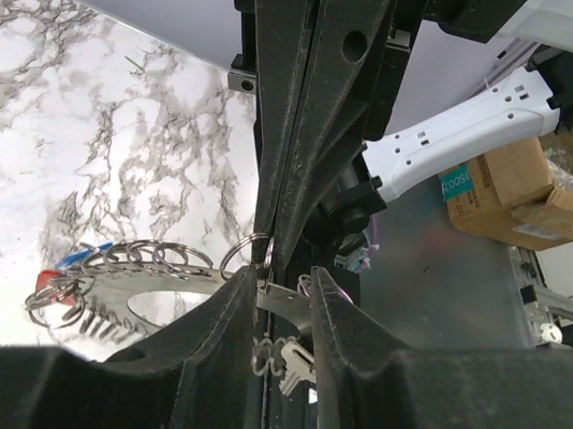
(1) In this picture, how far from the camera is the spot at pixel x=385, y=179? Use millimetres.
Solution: About 461 mm
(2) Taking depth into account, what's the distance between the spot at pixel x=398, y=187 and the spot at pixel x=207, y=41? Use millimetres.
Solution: About 411 mm
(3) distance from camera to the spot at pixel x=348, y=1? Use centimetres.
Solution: About 13.2 cm
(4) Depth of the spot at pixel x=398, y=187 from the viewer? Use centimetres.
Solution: About 46.5 cm
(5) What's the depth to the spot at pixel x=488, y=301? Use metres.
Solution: About 0.710 m
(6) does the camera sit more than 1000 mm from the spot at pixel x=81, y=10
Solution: No
